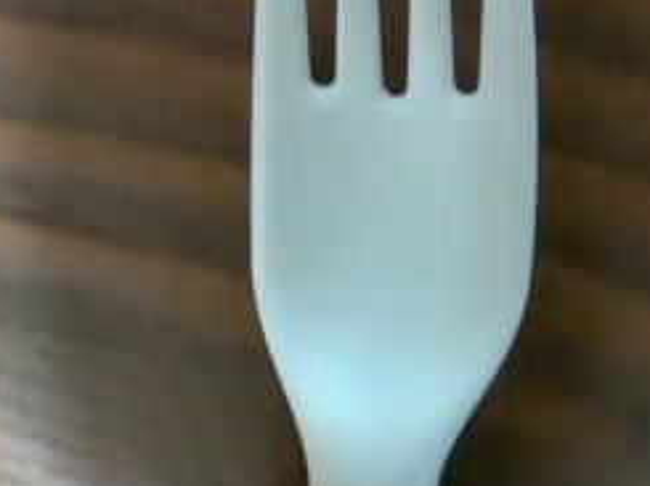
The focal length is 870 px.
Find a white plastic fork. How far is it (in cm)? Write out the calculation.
Position in the image: (393, 176)
Opposite edges: (256, 278), (529, 278)
Apparent size = 529 - 256 = 273 px
Real size ~ 2.6 cm
Depth = focal length * real size / apparent size = 870 * 2.6 / 273 = 8.3 cm
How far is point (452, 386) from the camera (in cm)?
8.4
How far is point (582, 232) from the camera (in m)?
0.083
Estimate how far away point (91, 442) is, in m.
0.095
